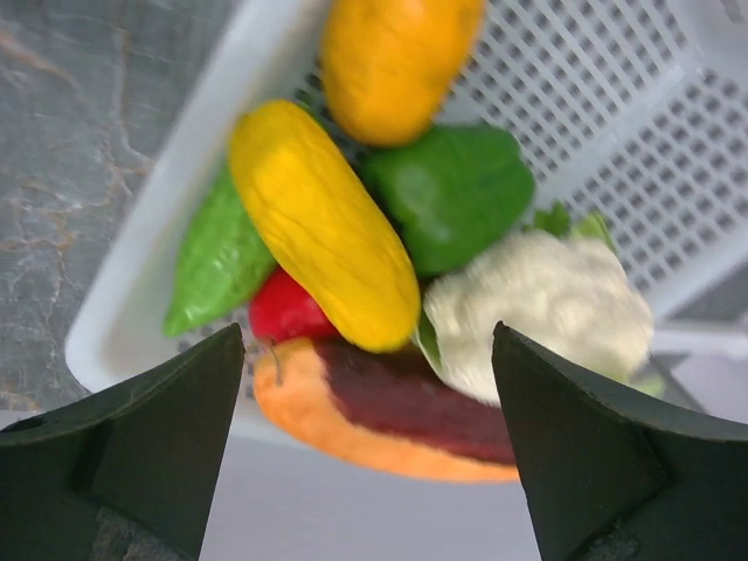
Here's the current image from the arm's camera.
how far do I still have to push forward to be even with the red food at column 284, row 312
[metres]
about 0.062 metres
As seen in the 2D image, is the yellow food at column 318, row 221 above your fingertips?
yes
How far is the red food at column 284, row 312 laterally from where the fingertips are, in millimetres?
left: 43 millimetres
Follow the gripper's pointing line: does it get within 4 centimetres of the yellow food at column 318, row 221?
yes
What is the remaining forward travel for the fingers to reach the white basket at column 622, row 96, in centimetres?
about 18.3 centimetres
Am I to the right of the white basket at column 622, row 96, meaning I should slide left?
no
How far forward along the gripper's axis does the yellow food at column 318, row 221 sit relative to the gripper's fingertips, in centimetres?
about 5.3 centimetres
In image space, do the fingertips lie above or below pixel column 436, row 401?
above
